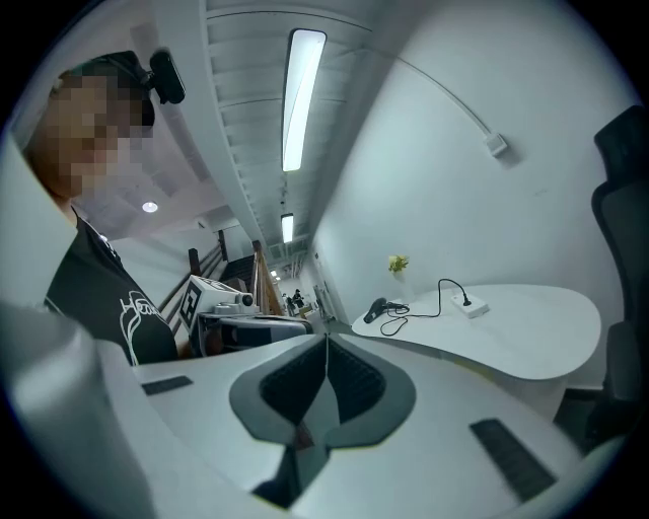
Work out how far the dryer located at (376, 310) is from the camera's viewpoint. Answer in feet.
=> The camera is 3.1 feet from the dryer located at (376, 310).
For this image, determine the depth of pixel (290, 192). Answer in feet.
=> That's 7.9 feet.
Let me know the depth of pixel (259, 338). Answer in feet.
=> I'd say 0.5 feet.
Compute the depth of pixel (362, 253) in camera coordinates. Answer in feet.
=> That's 6.0 feet.
